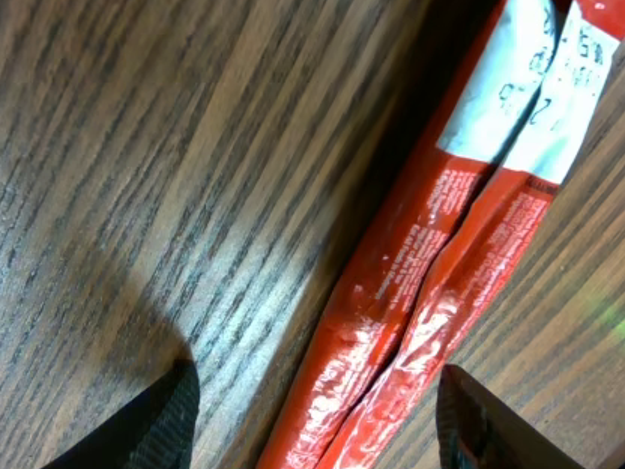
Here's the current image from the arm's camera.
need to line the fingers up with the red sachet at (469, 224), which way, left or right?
right
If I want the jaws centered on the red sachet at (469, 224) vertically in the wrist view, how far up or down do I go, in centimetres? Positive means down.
-3.6
